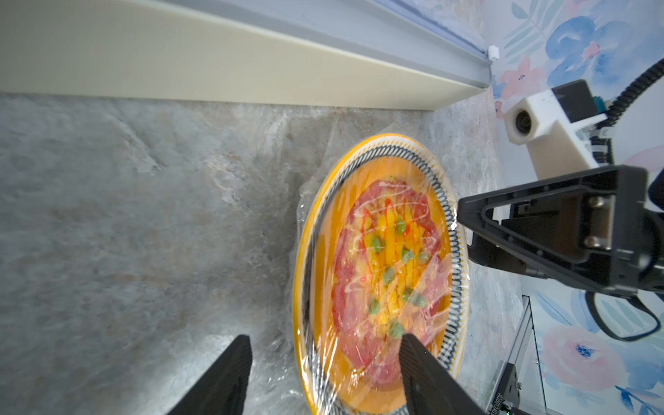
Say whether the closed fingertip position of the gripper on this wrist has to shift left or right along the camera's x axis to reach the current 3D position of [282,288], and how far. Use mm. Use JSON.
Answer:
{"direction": "left", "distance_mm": 27}

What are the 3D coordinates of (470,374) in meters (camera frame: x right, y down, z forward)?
(0.190, 0.203, 0.307)

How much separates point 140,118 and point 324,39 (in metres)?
0.086

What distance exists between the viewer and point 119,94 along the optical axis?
0.091 m

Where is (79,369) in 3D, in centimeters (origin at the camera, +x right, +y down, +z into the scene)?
(-9.1, 5.5, 8.5)

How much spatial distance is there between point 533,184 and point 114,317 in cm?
22.2

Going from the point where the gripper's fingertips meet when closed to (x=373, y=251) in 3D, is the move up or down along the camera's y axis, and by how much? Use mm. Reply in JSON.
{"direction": "up", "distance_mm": 24}

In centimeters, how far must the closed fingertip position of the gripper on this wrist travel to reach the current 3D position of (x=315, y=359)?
3.6

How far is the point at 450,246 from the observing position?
8.86 inches

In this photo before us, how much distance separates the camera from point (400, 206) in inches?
7.16

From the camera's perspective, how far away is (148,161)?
10.3 centimetres

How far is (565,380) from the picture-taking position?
1.759ft

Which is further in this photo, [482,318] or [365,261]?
[482,318]

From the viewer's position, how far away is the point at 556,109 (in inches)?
7.00

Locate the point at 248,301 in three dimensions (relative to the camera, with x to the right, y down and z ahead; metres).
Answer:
(-0.043, 0.046, 0.127)

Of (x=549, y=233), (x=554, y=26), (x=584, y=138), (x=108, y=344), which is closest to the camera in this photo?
(x=108, y=344)

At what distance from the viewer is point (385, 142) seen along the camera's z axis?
16.3 centimetres

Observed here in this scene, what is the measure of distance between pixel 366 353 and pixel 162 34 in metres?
0.175

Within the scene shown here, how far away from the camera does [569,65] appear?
16.89 inches

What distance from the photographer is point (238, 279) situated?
0.124 metres

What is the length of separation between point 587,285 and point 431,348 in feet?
0.377

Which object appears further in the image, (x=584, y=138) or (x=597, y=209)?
(x=584, y=138)

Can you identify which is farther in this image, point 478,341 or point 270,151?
point 478,341

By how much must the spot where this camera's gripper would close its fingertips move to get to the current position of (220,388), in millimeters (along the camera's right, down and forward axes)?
(-31, -3, -28)

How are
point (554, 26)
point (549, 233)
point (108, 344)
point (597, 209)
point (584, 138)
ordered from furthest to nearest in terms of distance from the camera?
1. point (554, 26)
2. point (584, 138)
3. point (549, 233)
4. point (597, 209)
5. point (108, 344)

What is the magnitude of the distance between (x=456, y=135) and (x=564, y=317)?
50.0 cm

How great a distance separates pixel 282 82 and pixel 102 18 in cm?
6.9
